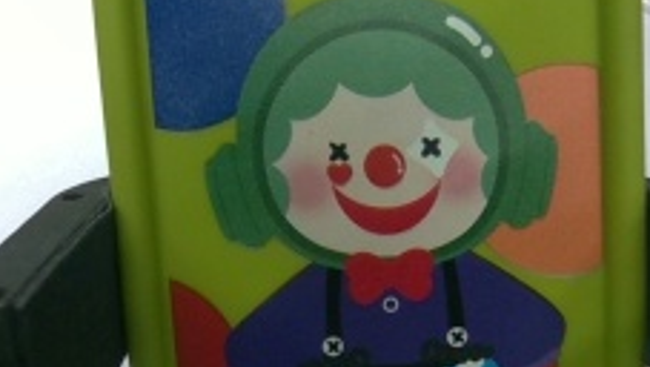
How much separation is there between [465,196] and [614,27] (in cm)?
2.8

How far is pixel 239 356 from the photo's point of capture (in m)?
0.084

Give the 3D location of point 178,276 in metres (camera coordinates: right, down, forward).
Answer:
(-0.019, 0.012, 0.082)

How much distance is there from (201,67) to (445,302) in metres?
0.044

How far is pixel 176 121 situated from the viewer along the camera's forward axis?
7.9 centimetres

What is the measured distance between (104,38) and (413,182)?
0.141 feet

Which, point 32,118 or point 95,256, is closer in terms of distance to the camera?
point 95,256

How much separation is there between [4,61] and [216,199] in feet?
0.803

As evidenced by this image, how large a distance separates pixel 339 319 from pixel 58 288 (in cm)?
3.5

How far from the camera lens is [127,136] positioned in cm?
7.8

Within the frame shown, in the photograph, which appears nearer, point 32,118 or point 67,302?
point 67,302

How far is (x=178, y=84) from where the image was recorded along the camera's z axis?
0.079m

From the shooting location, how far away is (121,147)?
0.258 feet

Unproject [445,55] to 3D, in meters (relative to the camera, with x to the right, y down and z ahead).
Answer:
(0.015, -0.016, 0.078)

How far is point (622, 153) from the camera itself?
0.080m

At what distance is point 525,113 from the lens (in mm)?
80

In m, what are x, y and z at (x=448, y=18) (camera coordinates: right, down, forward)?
(0.015, -0.021, 0.077)

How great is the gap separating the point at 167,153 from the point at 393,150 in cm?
2.9

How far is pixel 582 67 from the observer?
0.260 ft

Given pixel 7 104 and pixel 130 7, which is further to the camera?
pixel 7 104

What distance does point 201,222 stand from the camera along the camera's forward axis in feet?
0.267
